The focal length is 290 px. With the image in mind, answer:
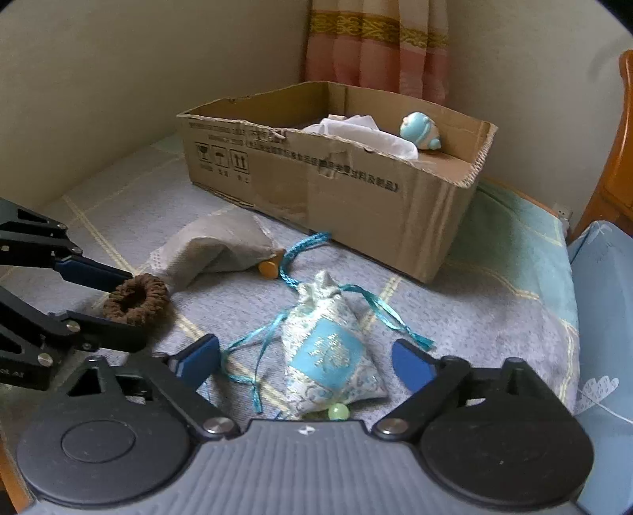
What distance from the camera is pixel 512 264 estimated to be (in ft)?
0.673

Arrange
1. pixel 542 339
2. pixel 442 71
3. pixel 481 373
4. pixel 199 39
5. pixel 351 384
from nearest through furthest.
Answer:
pixel 481 373 → pixel 351 384 → pixel 542 339 → pixel 199 39 → pixel 442 71

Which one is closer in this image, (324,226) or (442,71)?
(324,226)

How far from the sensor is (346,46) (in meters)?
0.538

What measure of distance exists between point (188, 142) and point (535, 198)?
1132 mm

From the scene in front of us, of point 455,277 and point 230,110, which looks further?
point 230,110

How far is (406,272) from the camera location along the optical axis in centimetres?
18.9

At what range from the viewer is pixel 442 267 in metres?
0.200

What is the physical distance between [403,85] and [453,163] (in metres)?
0.393

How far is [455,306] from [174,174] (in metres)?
0.315

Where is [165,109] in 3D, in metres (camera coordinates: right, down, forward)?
(-0.233, -0.271, 0.394)

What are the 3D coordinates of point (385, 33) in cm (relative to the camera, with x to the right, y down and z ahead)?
(18.3, -54.4, 48.8)

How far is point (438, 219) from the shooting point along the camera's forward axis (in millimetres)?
150

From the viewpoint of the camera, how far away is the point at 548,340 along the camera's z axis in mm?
149

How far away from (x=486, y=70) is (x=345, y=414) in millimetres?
1078

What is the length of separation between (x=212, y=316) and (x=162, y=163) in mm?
262

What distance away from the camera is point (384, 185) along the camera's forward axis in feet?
0.525

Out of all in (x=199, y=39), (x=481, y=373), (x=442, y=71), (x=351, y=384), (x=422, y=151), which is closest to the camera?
(x=481, y=373)

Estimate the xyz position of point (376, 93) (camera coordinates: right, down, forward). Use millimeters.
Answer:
(98, -246, 345)

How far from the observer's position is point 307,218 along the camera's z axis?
0.216 m

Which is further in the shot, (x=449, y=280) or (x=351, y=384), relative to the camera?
(x=449, y=280)

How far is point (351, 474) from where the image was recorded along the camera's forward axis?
0.043m

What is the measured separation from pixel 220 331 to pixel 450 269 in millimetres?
164
